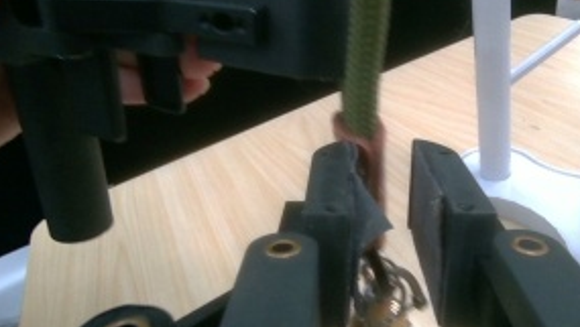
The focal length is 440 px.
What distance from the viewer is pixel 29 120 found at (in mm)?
176

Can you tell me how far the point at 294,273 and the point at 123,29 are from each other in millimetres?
77

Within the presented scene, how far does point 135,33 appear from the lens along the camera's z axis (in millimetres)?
112

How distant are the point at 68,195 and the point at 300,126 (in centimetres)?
25.6

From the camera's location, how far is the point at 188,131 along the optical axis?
102.7 centimetres

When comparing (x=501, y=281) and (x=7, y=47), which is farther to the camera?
(x=7, y=47)

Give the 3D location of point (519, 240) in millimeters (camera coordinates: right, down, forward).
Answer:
(38, 13, 68)

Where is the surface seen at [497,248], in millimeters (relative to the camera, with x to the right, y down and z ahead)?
(33, 14, 67)

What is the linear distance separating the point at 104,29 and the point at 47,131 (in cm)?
8.6

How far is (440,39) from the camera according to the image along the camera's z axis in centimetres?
111.0

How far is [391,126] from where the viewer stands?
38.7 centimetres

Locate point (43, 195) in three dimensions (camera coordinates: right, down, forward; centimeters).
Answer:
(-9.8, 1.3, 18.9)

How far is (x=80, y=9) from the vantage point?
104 millimetres

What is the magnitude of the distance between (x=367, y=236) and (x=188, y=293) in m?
0.224

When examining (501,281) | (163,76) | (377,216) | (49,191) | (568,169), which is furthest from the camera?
(568,169)

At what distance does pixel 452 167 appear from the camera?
85 millimetres

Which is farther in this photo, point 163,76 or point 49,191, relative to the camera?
point 49,191

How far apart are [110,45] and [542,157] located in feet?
0.977

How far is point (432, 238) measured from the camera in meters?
0.080

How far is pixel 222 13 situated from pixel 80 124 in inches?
2.40

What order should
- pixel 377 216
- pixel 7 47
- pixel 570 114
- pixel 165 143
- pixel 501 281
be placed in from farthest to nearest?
pixel 165 143 > pixel 570 114 > pixel 7 47 > pixel 377 216 > pixel 501 281

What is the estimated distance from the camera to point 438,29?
43.15 inches

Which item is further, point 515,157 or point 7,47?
point 515,157
